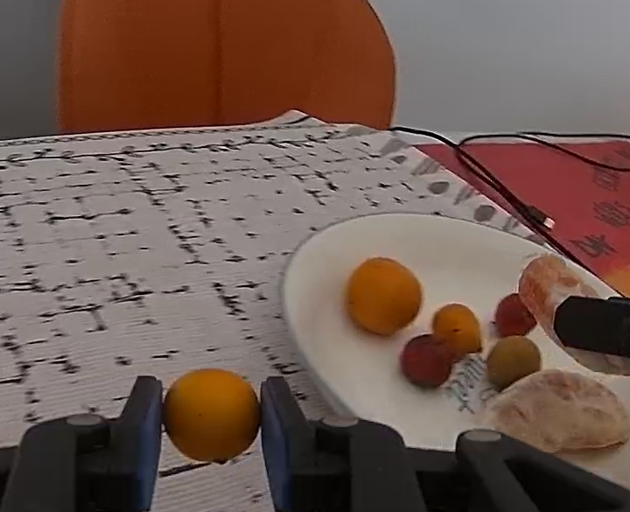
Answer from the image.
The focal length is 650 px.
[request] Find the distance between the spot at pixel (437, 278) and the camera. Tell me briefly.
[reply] Roughly 35.9cm.
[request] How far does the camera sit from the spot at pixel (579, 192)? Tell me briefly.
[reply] Close to 61.0cm.
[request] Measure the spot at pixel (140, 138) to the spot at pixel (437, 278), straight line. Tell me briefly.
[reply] Approximately 25.1cm.
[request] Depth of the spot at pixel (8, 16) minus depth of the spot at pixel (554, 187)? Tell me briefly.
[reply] 80.1cm, approximately.
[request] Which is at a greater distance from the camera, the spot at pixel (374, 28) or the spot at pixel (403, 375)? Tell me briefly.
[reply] The spot at pixel (374, 28) lies farther out.
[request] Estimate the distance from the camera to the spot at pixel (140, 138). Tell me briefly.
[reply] Roughly 47.4cm from the viewpoint.
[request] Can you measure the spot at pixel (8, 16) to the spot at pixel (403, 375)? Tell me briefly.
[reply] Just about 150.2cm.
